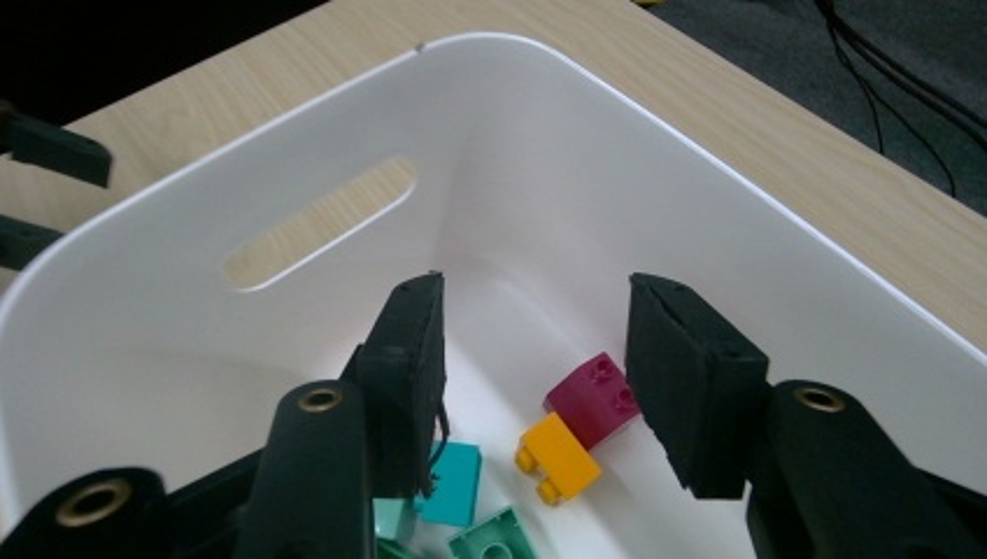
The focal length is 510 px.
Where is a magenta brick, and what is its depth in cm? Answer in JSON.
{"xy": [594, 399], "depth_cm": 22.3}
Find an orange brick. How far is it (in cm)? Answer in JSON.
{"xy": [559, 460], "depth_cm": 20.7}
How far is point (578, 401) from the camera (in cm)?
22.7
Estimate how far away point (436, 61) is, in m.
0.17
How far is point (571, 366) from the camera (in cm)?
26.0
